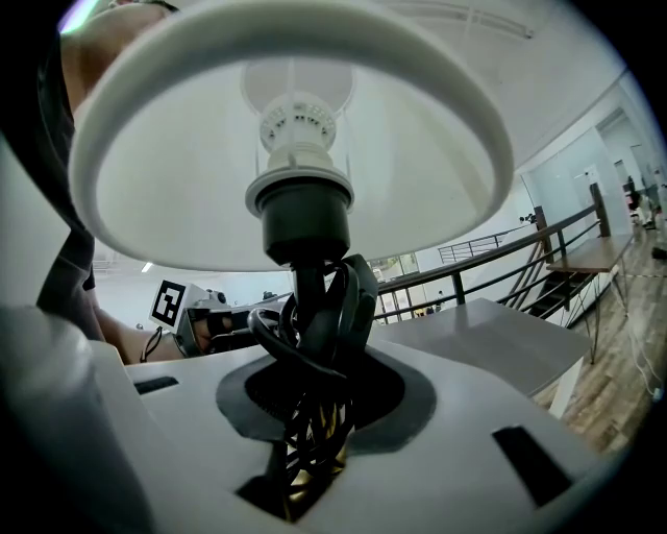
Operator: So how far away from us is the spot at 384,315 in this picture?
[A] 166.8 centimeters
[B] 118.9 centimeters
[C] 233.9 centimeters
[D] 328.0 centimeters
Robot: B
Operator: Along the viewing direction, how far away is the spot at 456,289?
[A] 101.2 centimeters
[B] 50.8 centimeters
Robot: A
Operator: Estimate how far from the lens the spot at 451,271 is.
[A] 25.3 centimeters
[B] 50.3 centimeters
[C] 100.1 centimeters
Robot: C
